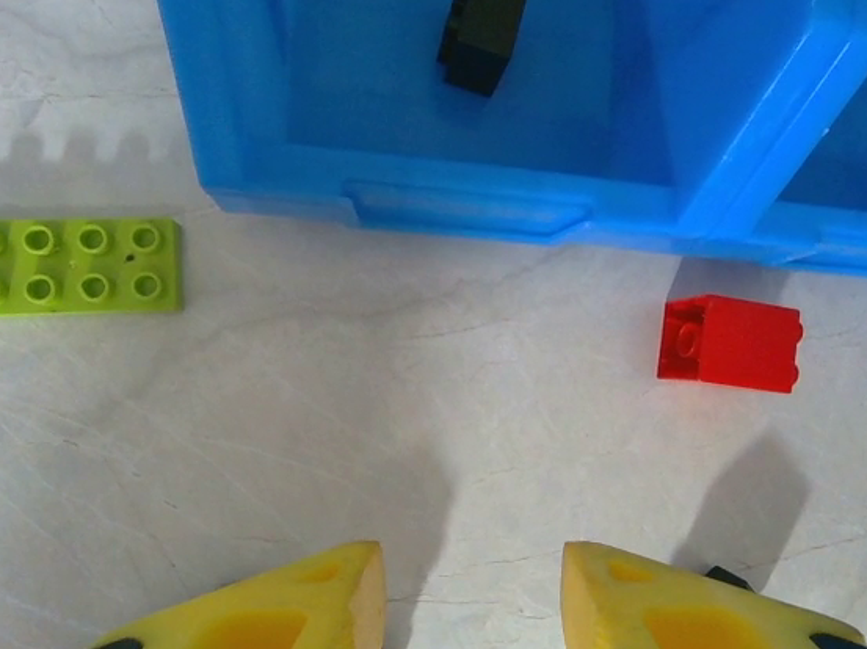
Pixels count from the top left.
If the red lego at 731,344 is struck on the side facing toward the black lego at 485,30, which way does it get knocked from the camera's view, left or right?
Right
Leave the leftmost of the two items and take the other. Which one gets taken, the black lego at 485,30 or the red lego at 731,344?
The red lego
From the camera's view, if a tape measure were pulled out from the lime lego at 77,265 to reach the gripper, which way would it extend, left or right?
Right
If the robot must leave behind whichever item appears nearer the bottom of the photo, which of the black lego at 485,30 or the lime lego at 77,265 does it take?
The black lego
